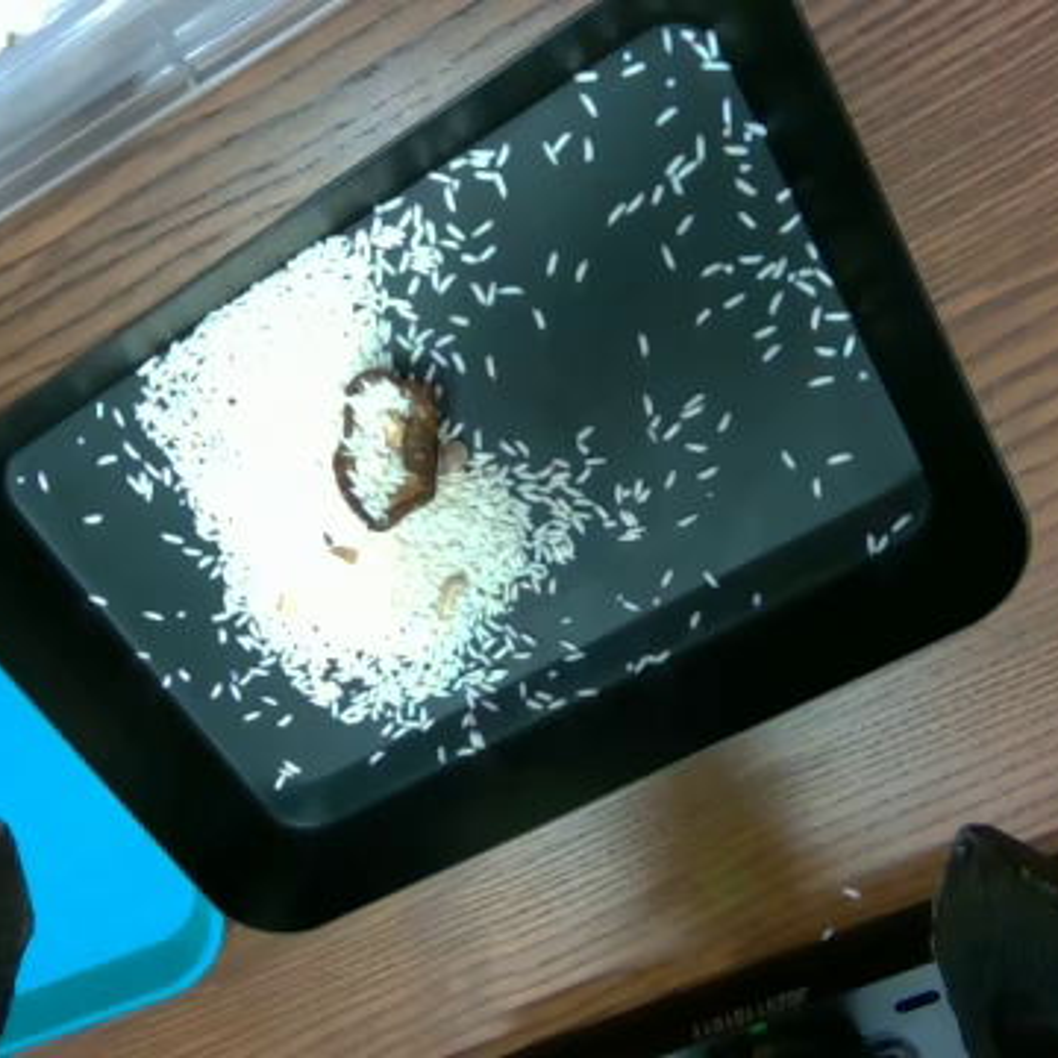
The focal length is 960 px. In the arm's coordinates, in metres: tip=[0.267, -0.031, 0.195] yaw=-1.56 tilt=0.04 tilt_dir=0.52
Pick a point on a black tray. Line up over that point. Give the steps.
Black tray: at (821, 606)
Where the gripper would land: (495, 384)
Error right in the picture ≈ 0.101 m
Error up in the picture ≈ -0.068 m
Picture right, in the arm's axes = (cos(yaw), sin(yaw)) = (cos(-1.56), sin(-1.56)) = (0.011, -1.000)
Picture up, in the arm's axes = (-sin(yaw), cos(yaw)) = (1.000, 0.011)
Move = error right × picture right + error up × picture up = 0.101 × (0.011, -1.000) + (-0.068) × (1.000, 0.011) = (-0.067, -0.102) m
New position = tip + move = (0.267, -0.031) + (-0.067, -0.102) = (0.200, -0.133) m
Length of the move = √((-0.067)² + (-0.102)²) = 0.122 m
Lined up already (within 0.02 m)? 0.122 ≥ 0.02, so no
